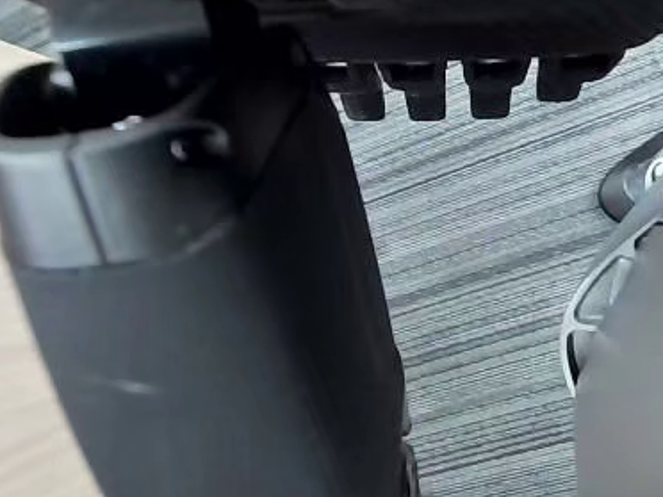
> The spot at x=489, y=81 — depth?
10.5 cm
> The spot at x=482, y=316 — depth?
59.4 cm
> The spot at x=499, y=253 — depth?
58.3 cm
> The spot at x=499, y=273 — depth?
58.4 cm
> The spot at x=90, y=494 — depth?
51.4 cm
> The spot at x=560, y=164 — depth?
55.1 cm
